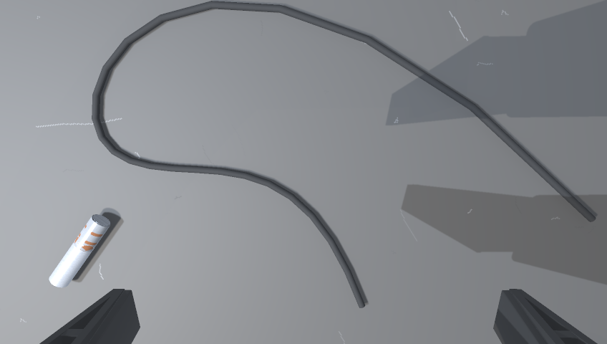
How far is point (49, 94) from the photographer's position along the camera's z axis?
205 millimetres

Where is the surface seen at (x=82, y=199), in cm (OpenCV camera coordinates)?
(-12.2, 1.5, 21.2)

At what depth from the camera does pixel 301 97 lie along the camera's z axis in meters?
0.20

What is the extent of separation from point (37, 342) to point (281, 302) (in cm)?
14.6

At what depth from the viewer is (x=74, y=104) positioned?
0.20 metres

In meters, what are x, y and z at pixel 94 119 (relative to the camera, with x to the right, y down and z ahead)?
(-0.111, -0.028, 0.202)

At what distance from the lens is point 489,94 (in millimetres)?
199

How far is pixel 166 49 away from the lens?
0.657ft

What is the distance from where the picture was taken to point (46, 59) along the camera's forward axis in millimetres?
202

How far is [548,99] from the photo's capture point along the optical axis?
0.653ft

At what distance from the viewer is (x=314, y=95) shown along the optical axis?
0.661 feet

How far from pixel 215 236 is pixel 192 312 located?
4.8 centimetres

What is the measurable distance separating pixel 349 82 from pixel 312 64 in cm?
2.1

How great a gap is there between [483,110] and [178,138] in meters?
0.16

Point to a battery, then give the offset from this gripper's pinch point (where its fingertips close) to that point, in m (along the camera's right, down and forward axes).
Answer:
[79, 251], offset (-0.123, 0.008, 0.107)
